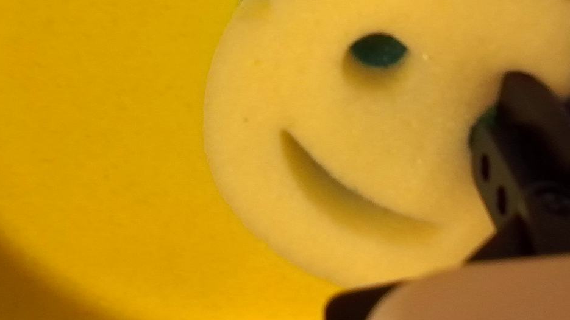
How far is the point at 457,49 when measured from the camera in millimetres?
142

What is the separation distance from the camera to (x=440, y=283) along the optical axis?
78mm

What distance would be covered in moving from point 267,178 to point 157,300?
10.5 centimetres

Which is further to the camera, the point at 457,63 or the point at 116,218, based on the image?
the point at 116,218

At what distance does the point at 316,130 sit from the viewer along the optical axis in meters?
0.152

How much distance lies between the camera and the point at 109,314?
0.239m

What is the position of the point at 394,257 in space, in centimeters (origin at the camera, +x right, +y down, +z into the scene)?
(2.8, 2.5, 16.7)

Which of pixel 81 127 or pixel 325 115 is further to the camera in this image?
pixel 81 127

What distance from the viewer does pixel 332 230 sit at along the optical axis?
0.542 ft

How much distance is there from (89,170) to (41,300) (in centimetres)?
5.4

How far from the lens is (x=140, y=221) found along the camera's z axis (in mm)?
221

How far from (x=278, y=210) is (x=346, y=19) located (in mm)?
51

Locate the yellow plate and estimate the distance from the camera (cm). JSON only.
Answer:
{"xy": [44, 98], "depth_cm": 19.3}

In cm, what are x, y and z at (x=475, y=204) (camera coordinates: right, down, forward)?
(4.7, 1.1, 16.0)

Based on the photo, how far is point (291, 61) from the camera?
0.476ft

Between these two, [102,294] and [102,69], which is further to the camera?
[102,294]

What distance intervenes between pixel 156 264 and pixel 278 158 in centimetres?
9.5

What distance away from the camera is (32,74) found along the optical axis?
0.618 ft
